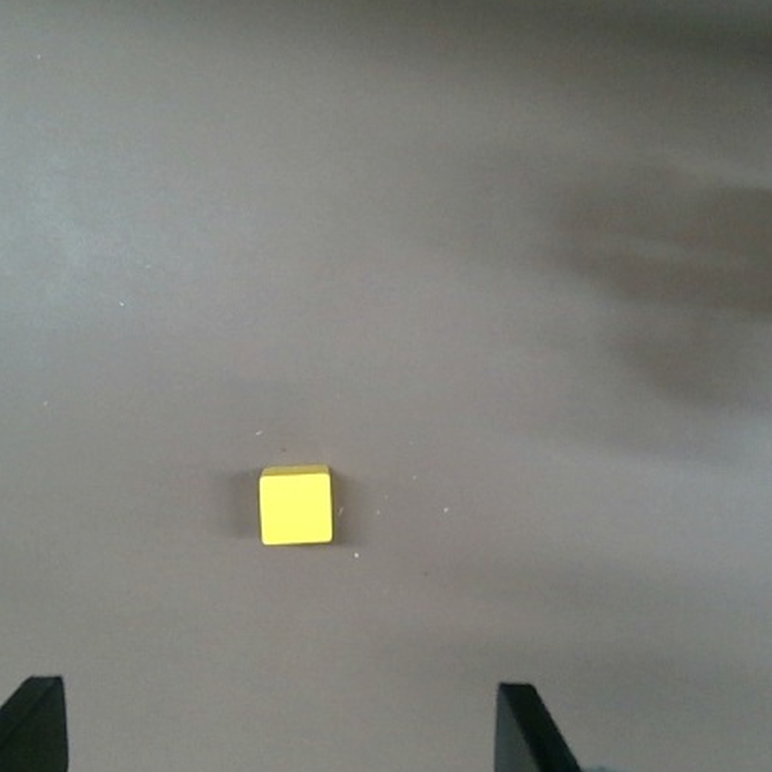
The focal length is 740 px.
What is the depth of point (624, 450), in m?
0.563
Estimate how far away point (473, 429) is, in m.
0.561
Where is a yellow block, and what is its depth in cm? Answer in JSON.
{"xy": [296, 492], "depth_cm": 51.7}
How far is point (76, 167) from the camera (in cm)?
54.1
